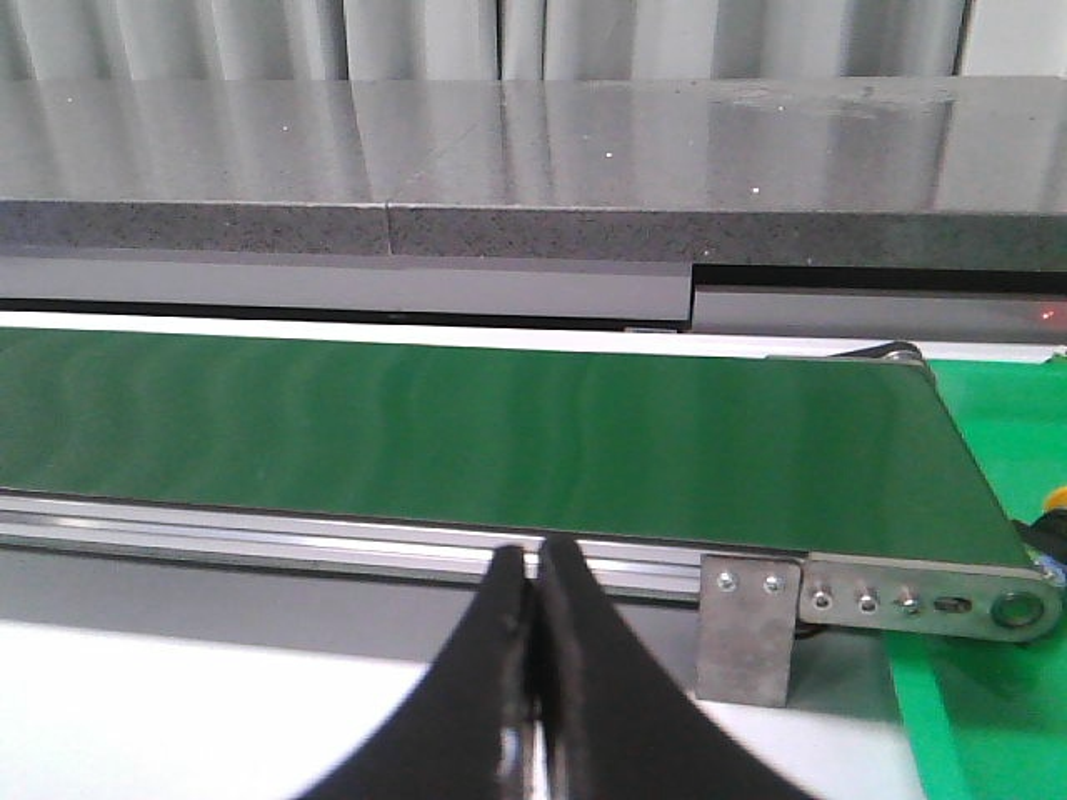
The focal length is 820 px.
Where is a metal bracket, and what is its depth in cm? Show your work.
Position in the image: (744, 625)
Endpoints: (699, 626), (793, 635)
Span in pixels = sqrt((793 - 699)^2 + (635 - 626)^2) = 94 px
Actual span ≈ 3.3 cm
Depth = focal length * actual span / span in pixels = 820 * 3.3 / 94 = 28.8 cm
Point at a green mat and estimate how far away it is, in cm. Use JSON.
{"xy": [984, 700], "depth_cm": 31.2}
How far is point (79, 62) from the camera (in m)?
1.30
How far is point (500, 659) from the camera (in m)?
0.08
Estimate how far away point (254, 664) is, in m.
0.34
